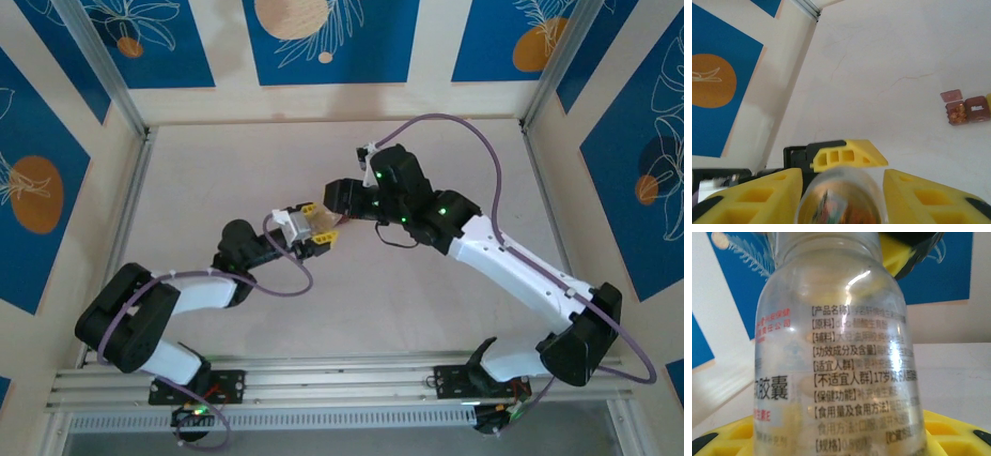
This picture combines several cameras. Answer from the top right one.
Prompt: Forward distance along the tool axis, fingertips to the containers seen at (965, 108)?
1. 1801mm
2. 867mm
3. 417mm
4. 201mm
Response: 4

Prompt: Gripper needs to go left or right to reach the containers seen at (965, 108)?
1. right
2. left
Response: 1

